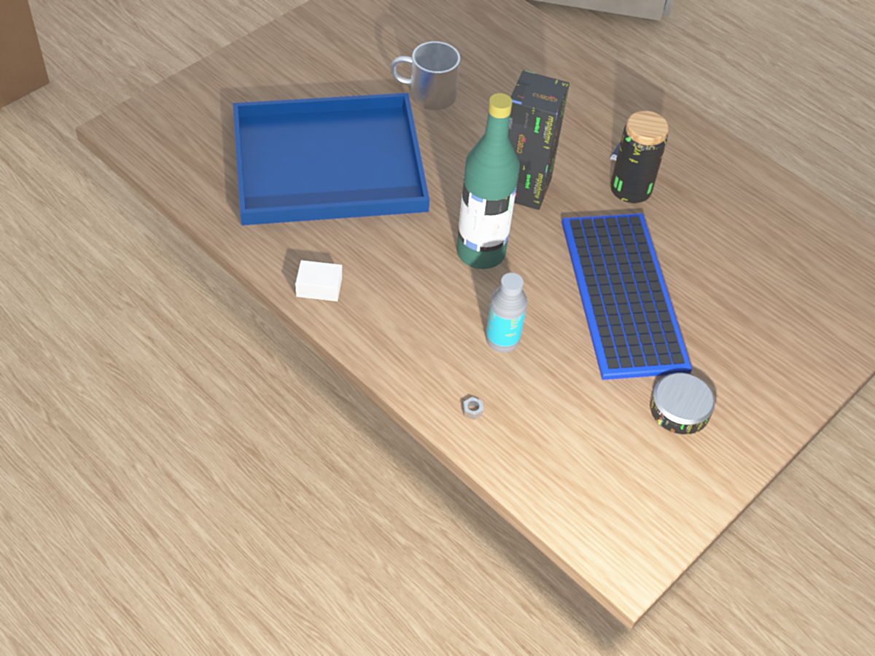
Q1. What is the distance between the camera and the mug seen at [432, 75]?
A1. 1.93m

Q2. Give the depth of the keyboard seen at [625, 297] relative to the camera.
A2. 1.74m

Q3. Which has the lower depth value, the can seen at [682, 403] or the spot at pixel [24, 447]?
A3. the can seen at [682, 403]

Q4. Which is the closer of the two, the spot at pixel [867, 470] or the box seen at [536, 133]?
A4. the box seen at [536, 133]

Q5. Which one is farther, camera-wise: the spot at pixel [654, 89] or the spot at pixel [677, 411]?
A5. the spot at pixel [654, 89]

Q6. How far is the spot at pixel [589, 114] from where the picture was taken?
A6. 2.00m

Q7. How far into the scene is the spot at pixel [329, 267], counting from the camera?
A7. 1.72m

